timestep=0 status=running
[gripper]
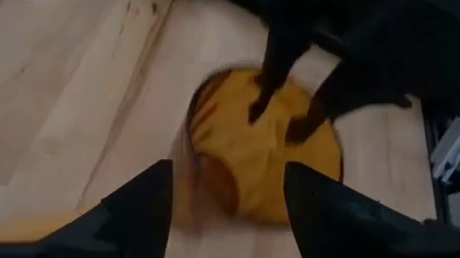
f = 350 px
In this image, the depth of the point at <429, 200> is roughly 372 millimetres.
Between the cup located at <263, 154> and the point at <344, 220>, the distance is 156 millimetres.
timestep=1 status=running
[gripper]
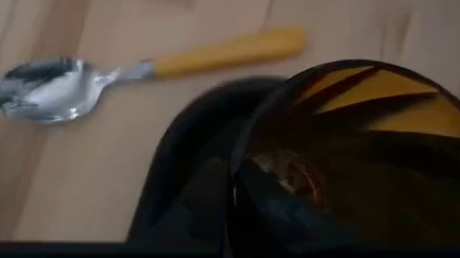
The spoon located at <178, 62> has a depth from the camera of 215 millimetres.
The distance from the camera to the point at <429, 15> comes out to 235 millimetres.
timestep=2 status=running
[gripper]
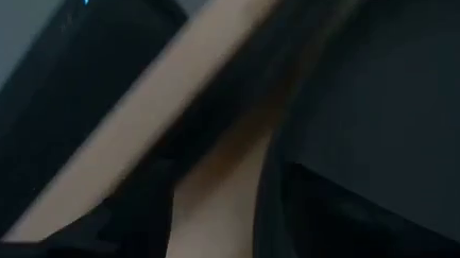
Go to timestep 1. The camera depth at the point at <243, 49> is 219 millimetres.
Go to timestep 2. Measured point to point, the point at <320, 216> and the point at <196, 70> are 72 millimetres apart.
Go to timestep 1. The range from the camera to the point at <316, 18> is 229 millimetres.
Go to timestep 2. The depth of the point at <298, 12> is 126 millimetres.
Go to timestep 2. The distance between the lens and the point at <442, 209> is 140 millimetres.
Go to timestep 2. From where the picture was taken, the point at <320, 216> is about 83 millimetres away.
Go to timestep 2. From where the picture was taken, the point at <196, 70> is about 130 millimetres away.
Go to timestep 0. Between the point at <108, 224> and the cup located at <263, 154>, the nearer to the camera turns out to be the point at <108, 224>.
